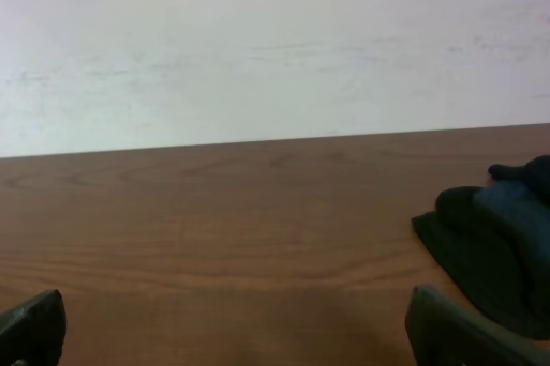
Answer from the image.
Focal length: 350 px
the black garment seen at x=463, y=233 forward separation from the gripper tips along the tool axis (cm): 22
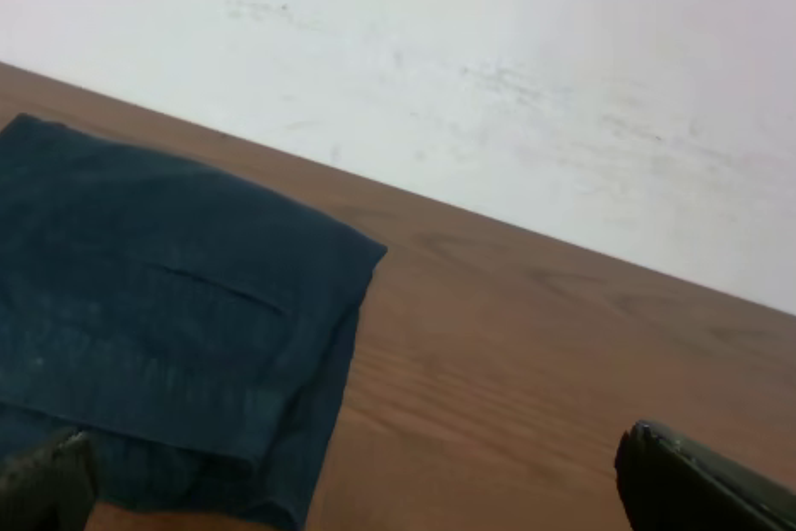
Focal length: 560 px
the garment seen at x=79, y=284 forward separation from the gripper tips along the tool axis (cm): 18
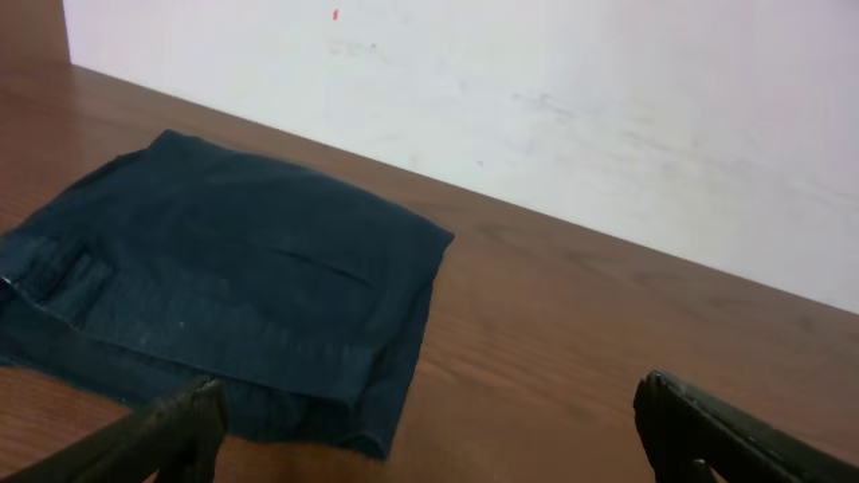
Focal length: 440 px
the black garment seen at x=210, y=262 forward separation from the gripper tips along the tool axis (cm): 18
